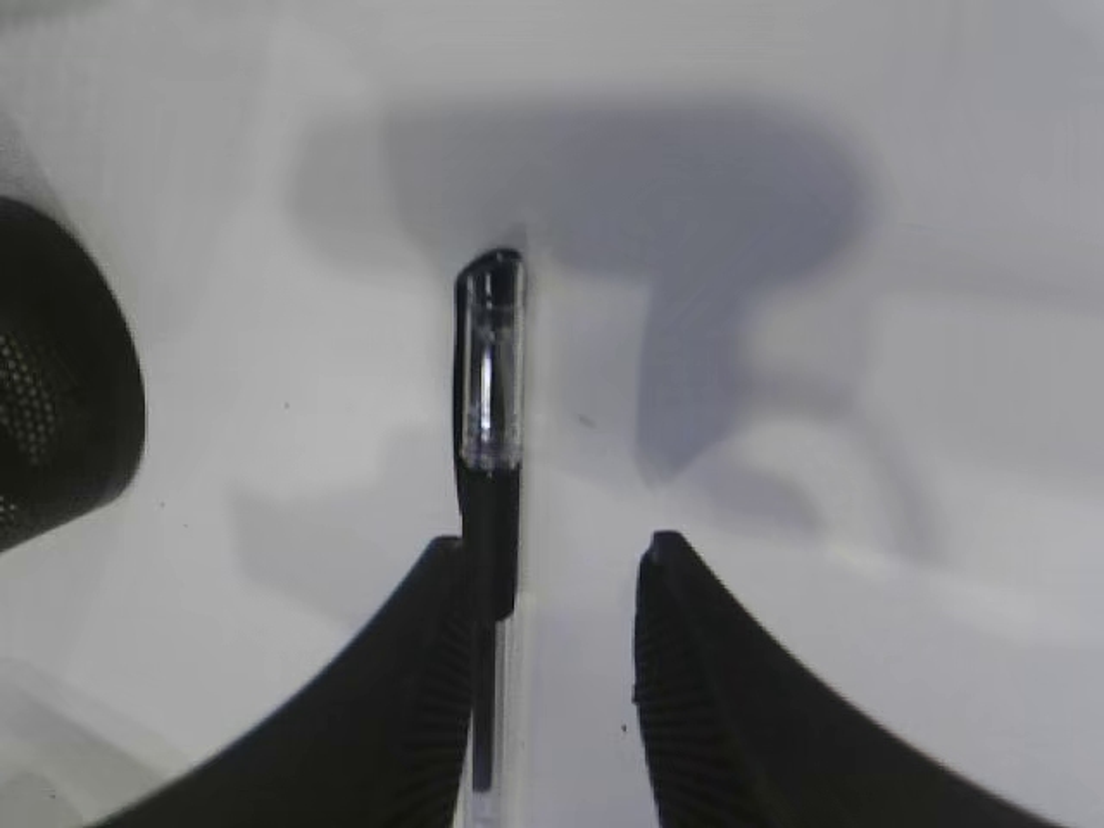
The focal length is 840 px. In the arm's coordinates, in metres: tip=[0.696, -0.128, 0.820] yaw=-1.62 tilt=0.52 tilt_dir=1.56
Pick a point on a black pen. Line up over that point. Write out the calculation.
Black pen: pixel (489, 366)
Where the gripper would land: (625, 468)
Offset right in the picture ≈ -0.023 m
Offset up in the picture ≈ 0.017 m
Picture right, in the arm's axes = (cos(yaw), sin(yaw)) = (cos(-1.62), sin(-1.62)) = (-0.049, -0.999)
Picture up, in the arm's axes = (-sin(yaw), cos(yaw)) = (0.999, -0.049)
Move = offset right × picture right + offset up × picture up = -0.023 × (-0.049, -0.999) + 0.017 × (0.999, -0.049) = (0.018, 0.022) m
Target = tip + move = (0.696, -0.128) + (0.018, 0.022) = (0.714, -0.106) m
Length of the move = √(0.018² + 0.022²) = 0.028 m
Already lined up (within 0.02 m)? 0.028 ≥ 0.02, so no
